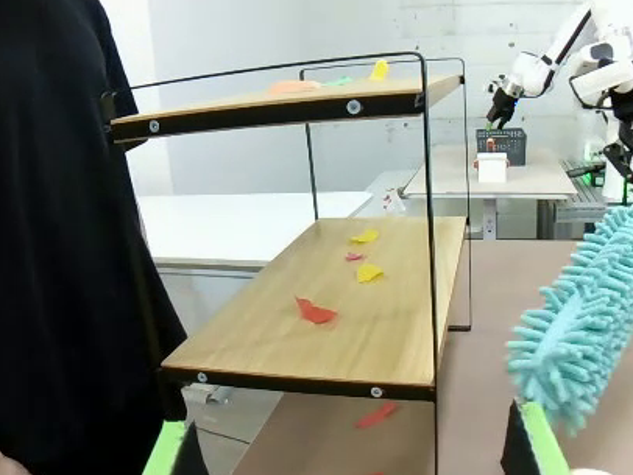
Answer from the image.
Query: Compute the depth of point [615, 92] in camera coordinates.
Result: About 59 cm from the camera.
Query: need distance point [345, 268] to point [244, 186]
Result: Just about 197 cm.
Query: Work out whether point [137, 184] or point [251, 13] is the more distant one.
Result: point [251, 13]
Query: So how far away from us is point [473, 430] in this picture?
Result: It's 54 cm away.
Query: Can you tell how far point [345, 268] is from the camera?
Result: The depth is 56 cm.
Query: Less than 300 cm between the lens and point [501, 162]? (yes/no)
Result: yes
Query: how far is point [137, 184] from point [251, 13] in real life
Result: It comes to 123 cm.
